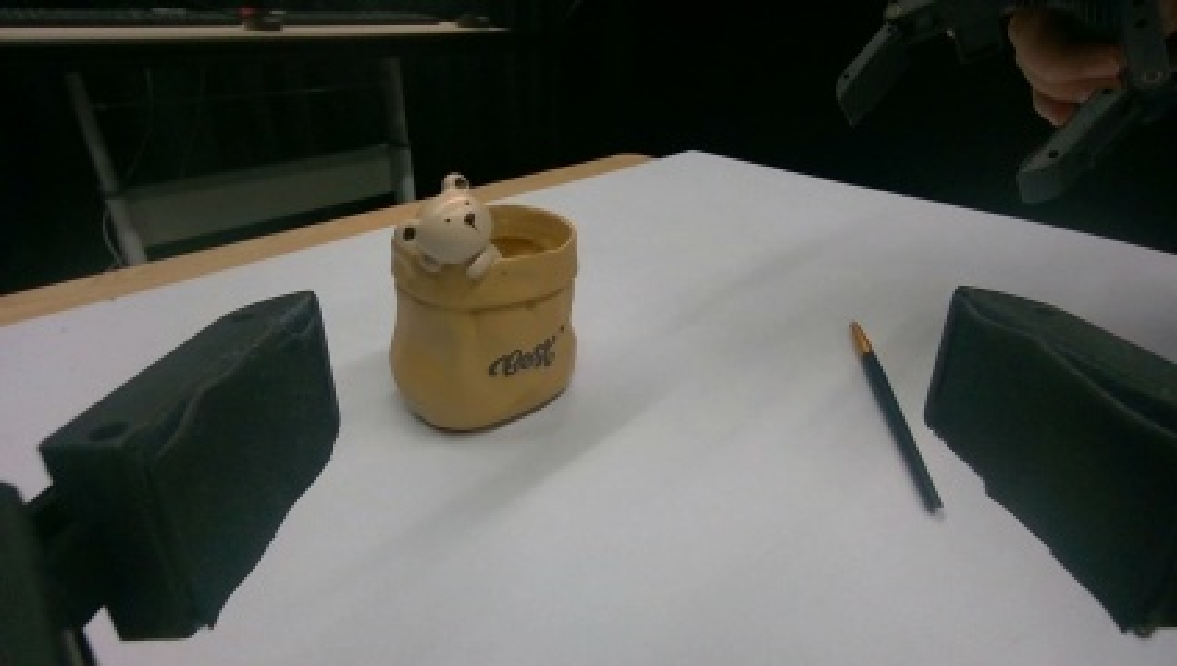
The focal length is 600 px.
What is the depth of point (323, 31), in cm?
121.9
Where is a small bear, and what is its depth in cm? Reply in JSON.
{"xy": [451, 228], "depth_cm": 20.8}
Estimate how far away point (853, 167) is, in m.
0.959
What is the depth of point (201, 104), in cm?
161.9
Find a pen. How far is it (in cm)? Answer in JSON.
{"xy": [873, 367], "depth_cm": 30.8}
